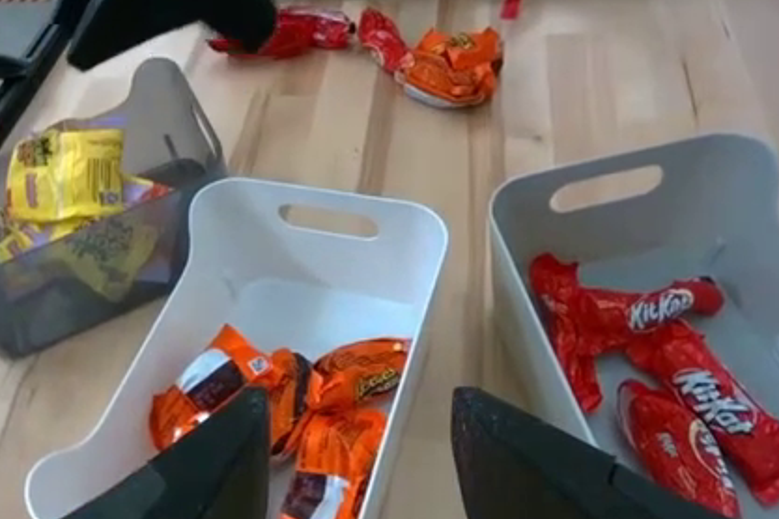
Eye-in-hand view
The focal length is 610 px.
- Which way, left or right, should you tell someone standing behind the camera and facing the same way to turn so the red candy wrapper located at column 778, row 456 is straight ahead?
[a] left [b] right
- b
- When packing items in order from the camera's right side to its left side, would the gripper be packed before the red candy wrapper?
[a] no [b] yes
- a
